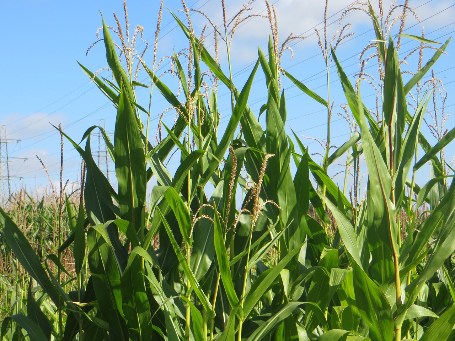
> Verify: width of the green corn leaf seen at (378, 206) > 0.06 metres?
Yes.
